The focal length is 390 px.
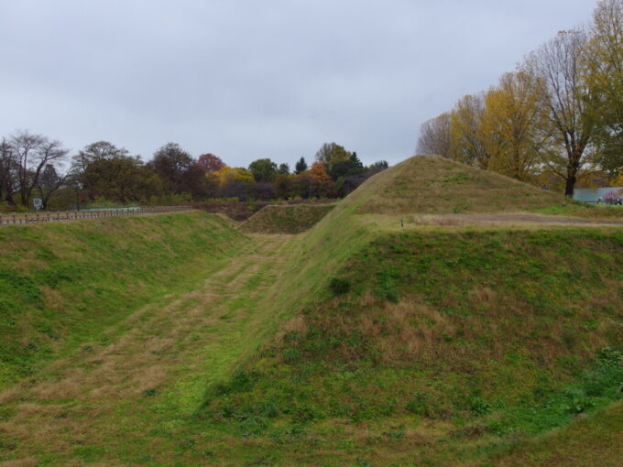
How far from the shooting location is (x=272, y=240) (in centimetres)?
4822

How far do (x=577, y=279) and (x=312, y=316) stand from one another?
27.2ft

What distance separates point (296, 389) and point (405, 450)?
2.78 meters

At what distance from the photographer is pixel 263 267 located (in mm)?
30156

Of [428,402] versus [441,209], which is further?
[441,209]

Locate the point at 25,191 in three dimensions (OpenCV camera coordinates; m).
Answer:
(-34.09, -4.96, 46.12)

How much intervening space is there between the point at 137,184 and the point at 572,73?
2443 inches

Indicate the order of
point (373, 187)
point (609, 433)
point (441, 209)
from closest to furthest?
point (609, 433), point (441, 209), point (373, 187)

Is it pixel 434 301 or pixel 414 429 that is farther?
pixel 434 301

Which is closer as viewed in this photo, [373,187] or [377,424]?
[377,424]

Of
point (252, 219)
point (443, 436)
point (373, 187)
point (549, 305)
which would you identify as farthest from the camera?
point (252, 219)

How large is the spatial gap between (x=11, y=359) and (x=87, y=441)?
562cm

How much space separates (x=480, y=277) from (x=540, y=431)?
5282mm

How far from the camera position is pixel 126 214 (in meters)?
34.2

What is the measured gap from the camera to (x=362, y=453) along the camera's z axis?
7039 mm

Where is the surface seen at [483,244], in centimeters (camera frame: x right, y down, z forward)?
(590, 39, 1330)

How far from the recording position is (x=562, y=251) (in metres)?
13.0

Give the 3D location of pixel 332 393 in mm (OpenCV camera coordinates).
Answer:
(467, 3624, 8781)

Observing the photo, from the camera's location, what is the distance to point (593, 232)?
13.8 meters

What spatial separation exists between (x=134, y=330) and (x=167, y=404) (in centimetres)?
682

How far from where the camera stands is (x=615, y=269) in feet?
40.5

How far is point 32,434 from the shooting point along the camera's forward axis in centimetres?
849

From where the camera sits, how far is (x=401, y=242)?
13.4 m
